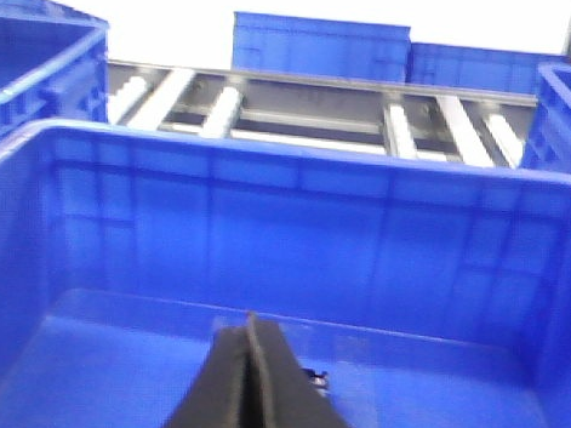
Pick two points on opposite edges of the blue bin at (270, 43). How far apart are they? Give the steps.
True span ≈ 41.0 cm
Edges: (234, 40), (406, 54)
Apparent span = √((406 - 234)² + (54 - 40)²) = 173 px
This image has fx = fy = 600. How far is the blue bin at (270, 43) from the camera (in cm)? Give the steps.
Depth = focal length × true span / apparent span = 600 × 41.0 / 173 = 142.2 cm
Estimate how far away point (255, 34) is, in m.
1.435
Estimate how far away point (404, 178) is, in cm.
44.6
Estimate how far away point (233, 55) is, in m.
1.456
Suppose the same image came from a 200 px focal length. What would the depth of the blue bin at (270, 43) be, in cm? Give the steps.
Depth = focal length × true span / apparent span = 200 × 41.0 / 173 = 47.4 cm
